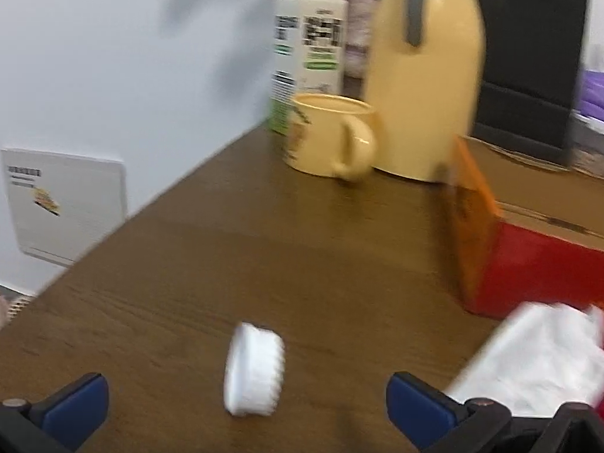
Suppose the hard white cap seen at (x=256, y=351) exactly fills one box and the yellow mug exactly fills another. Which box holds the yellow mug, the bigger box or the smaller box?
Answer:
the bigger box
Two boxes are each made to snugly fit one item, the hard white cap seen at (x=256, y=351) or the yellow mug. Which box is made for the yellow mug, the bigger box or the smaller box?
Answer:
the bigger box
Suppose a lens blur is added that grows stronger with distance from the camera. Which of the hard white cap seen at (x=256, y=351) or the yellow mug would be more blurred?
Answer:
the yellow mug
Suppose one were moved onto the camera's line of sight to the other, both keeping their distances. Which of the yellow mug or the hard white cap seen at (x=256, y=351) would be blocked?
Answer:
the yellow mug
